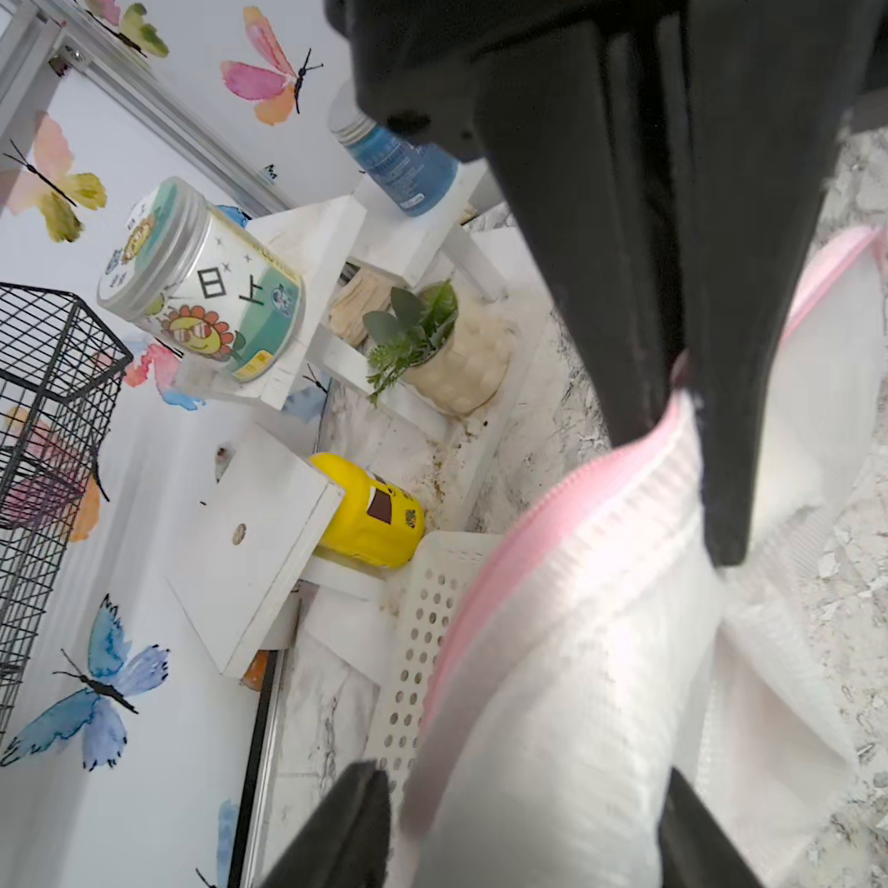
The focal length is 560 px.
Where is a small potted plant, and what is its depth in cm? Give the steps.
Location: (445, 350)
Endpoints: (434, 284), (444, 413)
Size in pixels = √((444 - 434)² + (413 - 284)²) = 129 px
Physical size ≈ 11.8 cm
Distance from the camera = focal length · physical size / size in pixels = 560 · 11.8 / 129 = 51.2 cm
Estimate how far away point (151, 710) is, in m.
0.537
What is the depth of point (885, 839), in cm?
29.8
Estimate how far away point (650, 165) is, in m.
0.072
